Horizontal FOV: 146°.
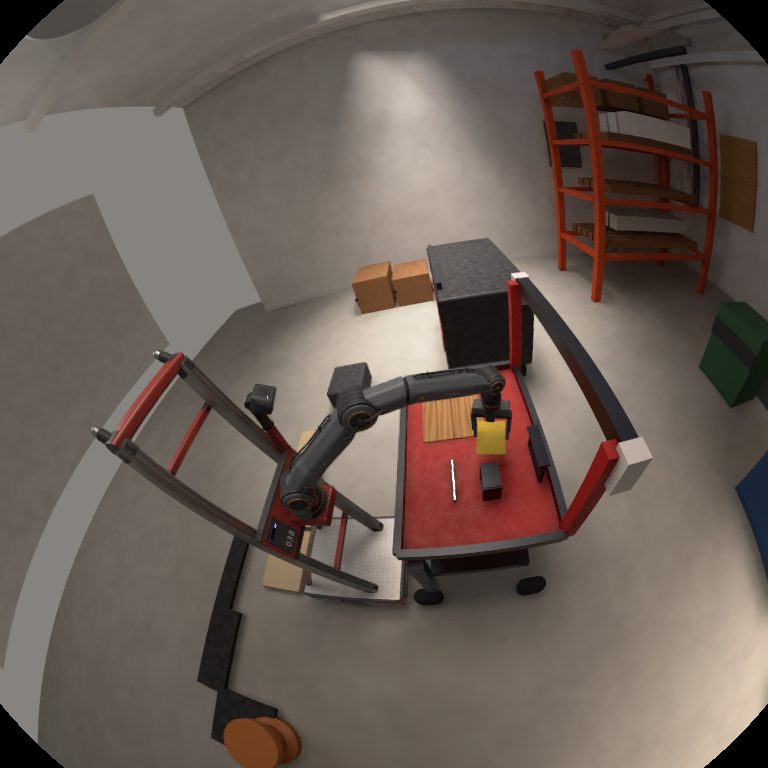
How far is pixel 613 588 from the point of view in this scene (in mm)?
1062

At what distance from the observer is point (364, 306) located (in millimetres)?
4174

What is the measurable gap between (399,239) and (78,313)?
21.810 ft

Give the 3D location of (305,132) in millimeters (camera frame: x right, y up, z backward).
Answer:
(-1209, 3872, -3391)

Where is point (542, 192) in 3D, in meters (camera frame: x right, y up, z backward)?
(2.563, 3.096, -3.712)

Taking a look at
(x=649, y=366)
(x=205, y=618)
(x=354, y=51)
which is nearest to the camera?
(x=205, y=618)

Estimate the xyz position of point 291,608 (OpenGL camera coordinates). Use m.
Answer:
(-0.592, -1.436, -1.490)

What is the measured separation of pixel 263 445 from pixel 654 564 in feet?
7.367

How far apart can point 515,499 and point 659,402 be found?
80.75 inches

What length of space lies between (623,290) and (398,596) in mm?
4465

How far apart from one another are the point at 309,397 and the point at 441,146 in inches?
159.91

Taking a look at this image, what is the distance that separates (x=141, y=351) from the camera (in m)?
5.529

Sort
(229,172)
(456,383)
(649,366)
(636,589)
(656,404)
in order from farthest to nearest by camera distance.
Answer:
1. (229,172)
2. (649,366)
3. (656,404)
4. (636,589)
5. (456,383)

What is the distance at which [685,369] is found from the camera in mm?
1909

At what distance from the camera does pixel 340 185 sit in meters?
3.998

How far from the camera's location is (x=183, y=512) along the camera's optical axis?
2269 mm

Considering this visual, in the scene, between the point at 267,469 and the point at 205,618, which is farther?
the point at 267,469

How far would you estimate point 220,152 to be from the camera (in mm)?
3498

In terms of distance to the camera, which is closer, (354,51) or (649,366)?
(649,366)

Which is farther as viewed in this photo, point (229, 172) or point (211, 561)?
point (229, 172)

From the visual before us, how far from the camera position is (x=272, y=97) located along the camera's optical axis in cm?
293.2

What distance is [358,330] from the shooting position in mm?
3921

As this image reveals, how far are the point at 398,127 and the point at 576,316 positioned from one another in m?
3.649
